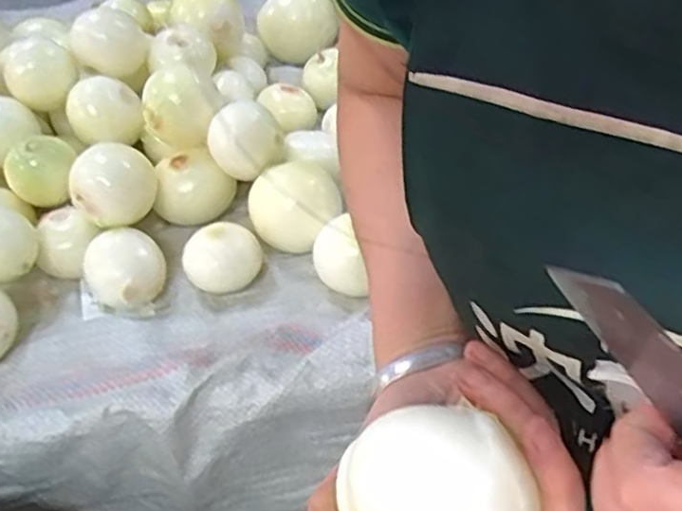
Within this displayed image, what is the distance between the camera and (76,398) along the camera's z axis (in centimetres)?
51.5

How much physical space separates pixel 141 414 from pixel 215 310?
0.432ft

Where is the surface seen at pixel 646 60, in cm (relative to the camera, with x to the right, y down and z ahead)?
(9.2, -5.9, 19.7)

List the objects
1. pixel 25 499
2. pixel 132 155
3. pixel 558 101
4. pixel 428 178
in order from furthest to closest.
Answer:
pixel 132 155, pixel 25 499, pixel 428 178, pixel 558 101

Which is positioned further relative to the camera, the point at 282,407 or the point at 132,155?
the point at 132,155

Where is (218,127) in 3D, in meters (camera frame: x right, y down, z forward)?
(-0.114, -0.119, 0.621)

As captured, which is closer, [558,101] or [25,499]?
[558,101]

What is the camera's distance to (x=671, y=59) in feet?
0.629

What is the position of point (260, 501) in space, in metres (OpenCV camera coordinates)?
(-0.068, 0.207, 0.569)

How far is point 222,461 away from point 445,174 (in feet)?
1.088

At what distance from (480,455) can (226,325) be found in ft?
1.191

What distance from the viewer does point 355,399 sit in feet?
1.622

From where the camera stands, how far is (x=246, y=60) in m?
0.818

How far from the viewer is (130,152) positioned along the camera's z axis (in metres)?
0.627

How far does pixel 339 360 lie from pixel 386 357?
0.131 meters

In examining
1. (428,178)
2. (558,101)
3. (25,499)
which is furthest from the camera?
(25,499)

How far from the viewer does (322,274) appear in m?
0.572

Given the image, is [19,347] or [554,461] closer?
[554,461]

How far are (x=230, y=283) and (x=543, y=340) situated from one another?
0.378m

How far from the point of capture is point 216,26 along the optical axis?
2.486 ft

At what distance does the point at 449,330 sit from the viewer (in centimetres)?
35.9

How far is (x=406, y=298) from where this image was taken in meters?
0.375

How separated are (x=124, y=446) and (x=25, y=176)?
287 mm
